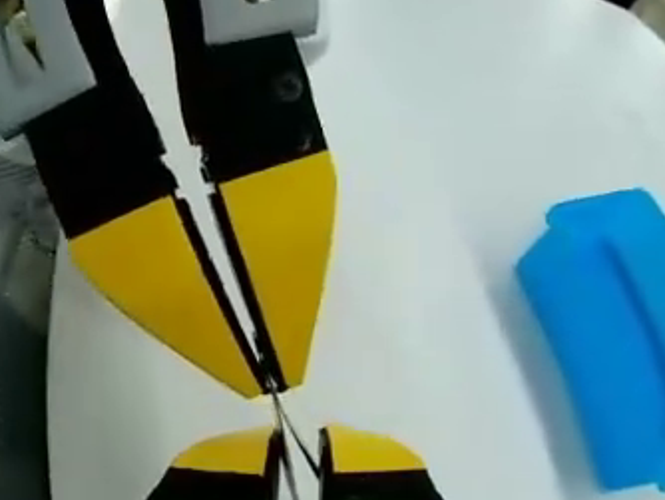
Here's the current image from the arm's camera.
Prompt: How far does the camera sit from the surface at (496, 499)? A rough figure will do.
Response: 0.17 metres

Prompt: What's the range from the camera to the surface at (136, 327)? A rough figure will do.
Response: 0.18 metres

Prompt: Looking at this photo, what's the depth of the surface at (612, 327)? A rough figure will do.
Response: 0.23 metres

Prompt: For the surface at (610, 463) and the surface at (594, 22), which is farther from the camera?
Response: the surface at (594, 22)

Prompt: Looking at this photo, is the surface at (464, 42) or the surface at (389, 130) farther from where the picture was taken?
Response: the surface at (464, 42)

Prompt: How far is the surface at (464, 42) to the surface at (496, 499)? A rough figure will do.
Response: 0.41 metres

